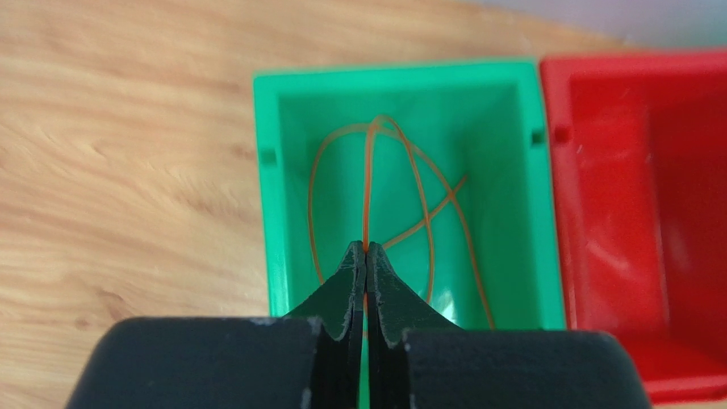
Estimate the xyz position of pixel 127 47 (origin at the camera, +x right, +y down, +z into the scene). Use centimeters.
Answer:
(-15.0, -10.0, 22.7)

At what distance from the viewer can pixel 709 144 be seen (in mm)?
198

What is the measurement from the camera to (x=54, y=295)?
21.7 centimetres

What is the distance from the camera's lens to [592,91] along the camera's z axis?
0.176 m

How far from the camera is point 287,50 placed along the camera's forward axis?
0.231 m

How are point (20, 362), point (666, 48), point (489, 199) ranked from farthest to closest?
point (666, 48)
point (20, 362)
point (489, 199)

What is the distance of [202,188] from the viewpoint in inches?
8.84

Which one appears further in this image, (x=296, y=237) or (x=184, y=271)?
(x=184, y=271)

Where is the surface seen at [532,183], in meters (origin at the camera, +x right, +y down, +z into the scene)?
(0.068, -0.010, 0.153)

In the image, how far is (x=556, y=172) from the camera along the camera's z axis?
0.153m

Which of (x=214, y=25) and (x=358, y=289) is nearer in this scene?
(x=358, y=289)

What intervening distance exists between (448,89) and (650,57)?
0.089 meters

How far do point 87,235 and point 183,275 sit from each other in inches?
2.46

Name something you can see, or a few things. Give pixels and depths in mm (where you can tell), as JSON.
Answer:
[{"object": "thin orange looping wire", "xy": [370, 171]}, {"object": "open green plastic bin", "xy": [266, 196], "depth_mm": 148}]

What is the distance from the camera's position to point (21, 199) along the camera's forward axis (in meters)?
0.219

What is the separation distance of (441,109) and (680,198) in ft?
0.526

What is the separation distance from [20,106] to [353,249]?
0.239m

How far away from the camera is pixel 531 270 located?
0.508ft
